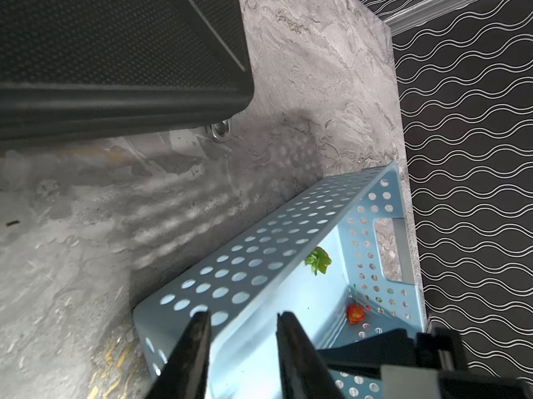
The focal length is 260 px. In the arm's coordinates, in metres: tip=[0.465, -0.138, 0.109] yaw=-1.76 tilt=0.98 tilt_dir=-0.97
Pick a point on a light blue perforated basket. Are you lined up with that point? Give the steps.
Light blue perforated basket: pixel (251, 281)
Spot straight below the gripper: (137, 291)
Gap right in the image: about 0.037 m
Gap up in the image: about 0.007 m
Image right, in the arm's axes = (cos(yaw), sin(yaw)) = (cos(-1.76), sin(-1.76)) = (-0.188, -0.982)
Image up, in the arm's axes = (-sin(yaw), cos(yaw)) = (0.982, -0.188)
Move = gap right * image right + gap up * image up = 0.037 * (-0.188, -0.982) + 0.007 * (0.982, -0.188) = (0.000, -0.038) m
Target = tip + move = (0.465, -0.138) + (0.000, -0.038) = (0.465, -0.176) m
Distance to move = sqrt(0.000^2 + (-0.038)^2) = 0.038 m
Lined up (within 0.02 m)? 0.038 >= 0.02, so no
